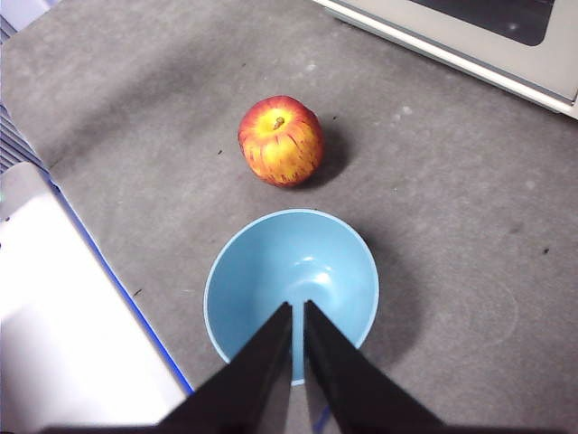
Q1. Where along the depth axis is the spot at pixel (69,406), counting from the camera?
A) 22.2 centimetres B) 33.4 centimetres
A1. B)

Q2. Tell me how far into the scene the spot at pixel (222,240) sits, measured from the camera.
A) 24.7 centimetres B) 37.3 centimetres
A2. B)

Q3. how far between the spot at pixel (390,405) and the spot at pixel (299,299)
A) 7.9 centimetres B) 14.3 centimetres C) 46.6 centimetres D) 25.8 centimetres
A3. D)

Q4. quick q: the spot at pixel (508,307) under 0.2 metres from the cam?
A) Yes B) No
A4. B)

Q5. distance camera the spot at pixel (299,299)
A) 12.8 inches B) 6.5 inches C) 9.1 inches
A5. A)

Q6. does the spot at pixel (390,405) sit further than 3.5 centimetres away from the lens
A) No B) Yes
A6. B)

